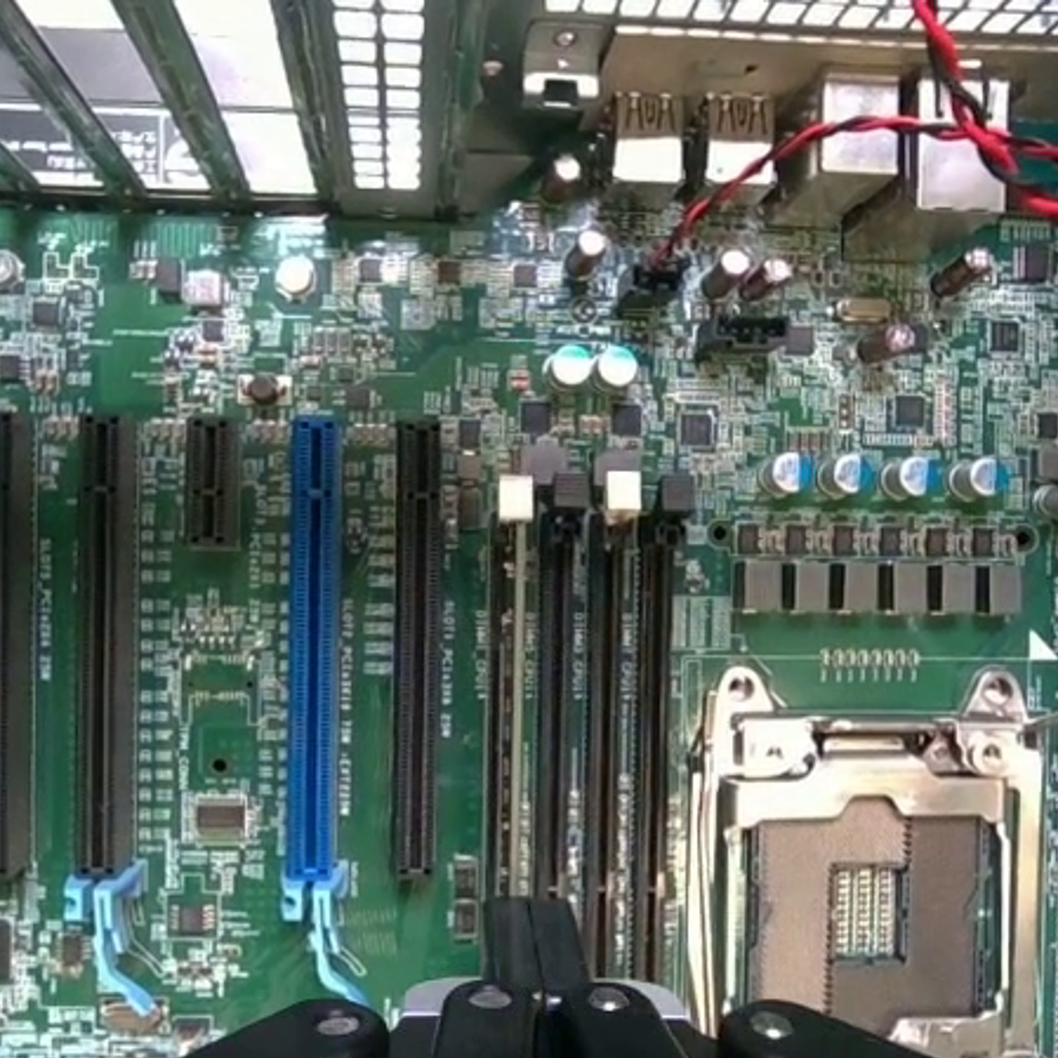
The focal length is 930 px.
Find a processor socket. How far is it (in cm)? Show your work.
Position in the image: (868, 873)
Edges: (691, 872), (1040, 879)
Span in the image = sqrt((1040 - 691)^2 + (879 - 872)^2) = 349 px
Physical span ≈ 7.7 cm
Depth = focal length * physical span / span in the image = 930 * 7.7 / 349 = 20.5 cm
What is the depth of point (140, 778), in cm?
18.8
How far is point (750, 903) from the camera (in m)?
0.193
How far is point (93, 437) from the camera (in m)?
0.177
